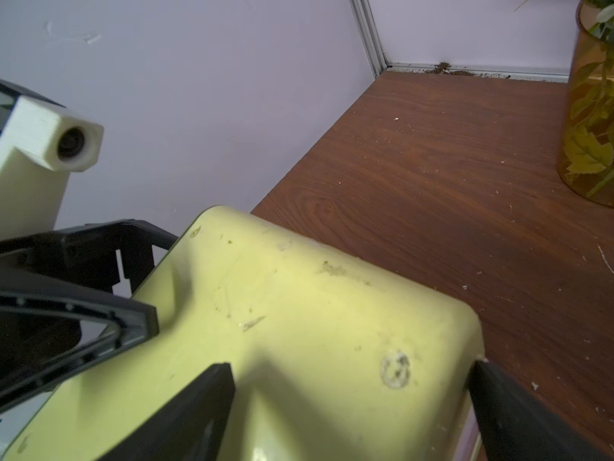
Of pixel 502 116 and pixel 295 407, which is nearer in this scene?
pixel 295 407

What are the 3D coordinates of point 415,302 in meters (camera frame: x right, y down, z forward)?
(0.039, 0.024, 0.086)

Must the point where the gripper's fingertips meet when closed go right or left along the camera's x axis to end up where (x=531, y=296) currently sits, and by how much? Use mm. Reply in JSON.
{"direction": "right", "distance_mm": 226}

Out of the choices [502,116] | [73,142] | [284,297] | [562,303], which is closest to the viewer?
[284,297]

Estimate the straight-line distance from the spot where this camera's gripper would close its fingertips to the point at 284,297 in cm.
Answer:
3.9

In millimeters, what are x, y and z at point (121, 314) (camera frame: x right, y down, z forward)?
(-89, 38, 139)

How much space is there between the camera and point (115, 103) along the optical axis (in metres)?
0.467

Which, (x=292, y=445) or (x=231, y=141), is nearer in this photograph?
(x=292, y=445)

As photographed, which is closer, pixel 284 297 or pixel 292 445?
pixel 292 445

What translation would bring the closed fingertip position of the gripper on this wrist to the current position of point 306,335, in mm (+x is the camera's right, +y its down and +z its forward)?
(-13, -13, 7)

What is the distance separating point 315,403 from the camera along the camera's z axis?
8.7cm

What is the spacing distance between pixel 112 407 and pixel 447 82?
0.668 metres

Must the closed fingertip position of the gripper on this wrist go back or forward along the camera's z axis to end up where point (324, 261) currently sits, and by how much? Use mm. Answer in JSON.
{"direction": "forward", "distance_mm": 21}

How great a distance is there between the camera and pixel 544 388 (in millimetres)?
205

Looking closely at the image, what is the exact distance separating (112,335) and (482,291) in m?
0.328

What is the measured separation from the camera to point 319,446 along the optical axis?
80mm

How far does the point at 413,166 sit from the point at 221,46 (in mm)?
414

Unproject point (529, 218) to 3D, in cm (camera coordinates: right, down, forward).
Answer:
(27.7, -1.4, 28.6)

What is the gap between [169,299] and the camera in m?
0.157

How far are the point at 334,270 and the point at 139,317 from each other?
0.333ft

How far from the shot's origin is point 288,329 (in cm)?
10.6

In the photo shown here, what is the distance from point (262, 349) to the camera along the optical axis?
0.108m

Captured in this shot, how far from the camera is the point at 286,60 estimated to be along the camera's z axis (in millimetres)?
583

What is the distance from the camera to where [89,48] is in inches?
16.88

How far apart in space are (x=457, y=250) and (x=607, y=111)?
7.37 inches

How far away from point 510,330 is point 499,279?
5.4 cm

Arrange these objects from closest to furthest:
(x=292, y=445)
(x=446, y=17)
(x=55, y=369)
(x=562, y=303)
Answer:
(x=292, y=445) → (x=55, y=369) → (x=562, y=303) → (x=446, y=17)
